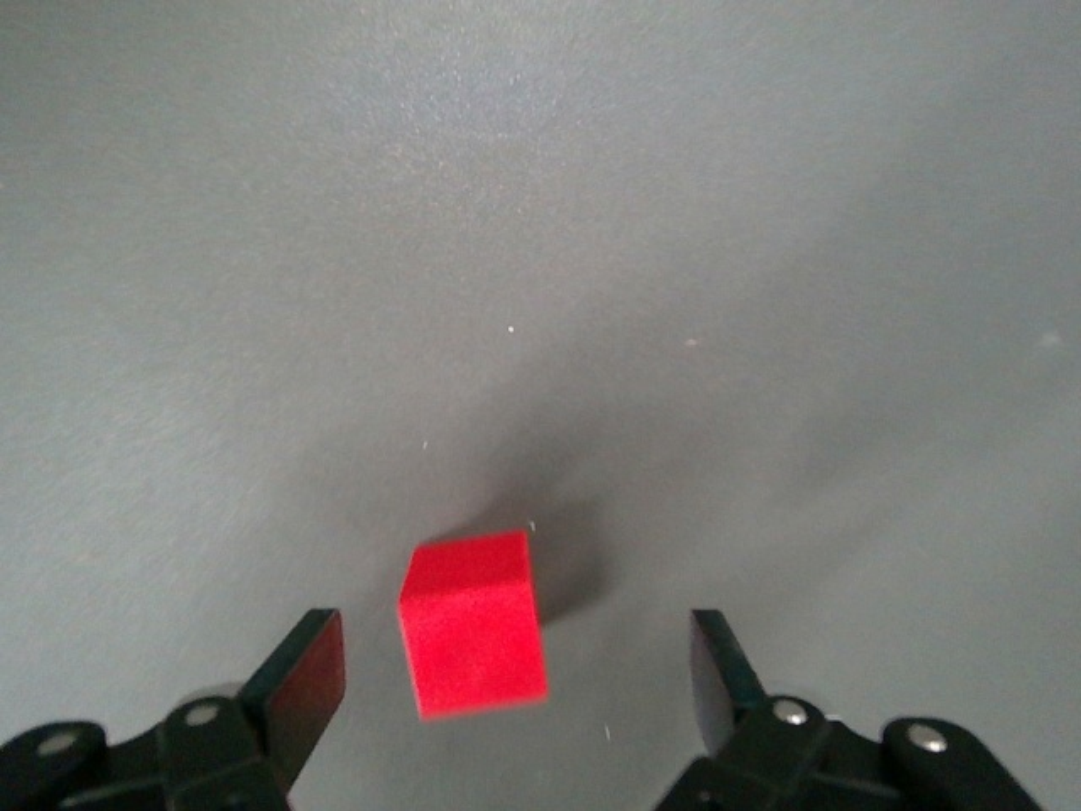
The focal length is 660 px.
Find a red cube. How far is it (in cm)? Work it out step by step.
Pixel: (475, 627)
Edge pixels: (402, 635), (537, 614)
Span in pixels = sqrt((537 - 402)^2 + (635 - 614)^2) = 137 px
Actual span: about 3.3 cm
Depth = focal length * actual span / span in pixels = 660 * 3.3 / 137 = 15.9 cm
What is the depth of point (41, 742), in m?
0.098
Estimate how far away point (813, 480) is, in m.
0.206
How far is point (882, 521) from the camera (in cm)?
20.9
